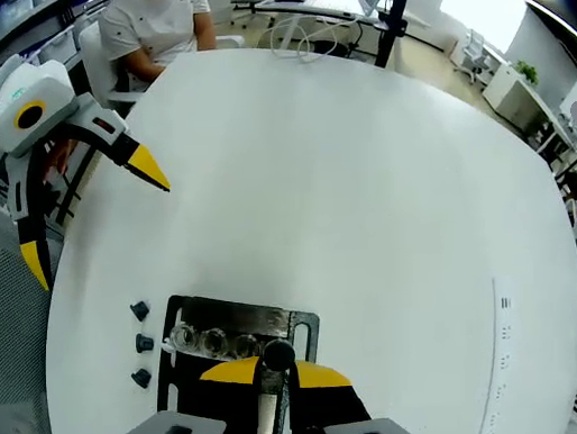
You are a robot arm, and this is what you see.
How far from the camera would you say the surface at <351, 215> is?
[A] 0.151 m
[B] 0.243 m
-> B
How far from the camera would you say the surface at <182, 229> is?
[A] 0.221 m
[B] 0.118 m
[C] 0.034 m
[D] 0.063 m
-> A
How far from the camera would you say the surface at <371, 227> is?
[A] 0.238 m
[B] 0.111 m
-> A
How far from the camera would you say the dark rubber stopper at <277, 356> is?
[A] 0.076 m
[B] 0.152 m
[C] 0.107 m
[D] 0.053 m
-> C
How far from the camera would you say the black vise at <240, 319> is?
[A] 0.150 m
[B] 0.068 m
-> A
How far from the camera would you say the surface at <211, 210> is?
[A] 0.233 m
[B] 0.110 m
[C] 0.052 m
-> A
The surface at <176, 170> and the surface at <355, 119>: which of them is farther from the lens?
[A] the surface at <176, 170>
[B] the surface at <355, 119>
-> B
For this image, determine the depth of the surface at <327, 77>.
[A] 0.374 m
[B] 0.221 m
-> A
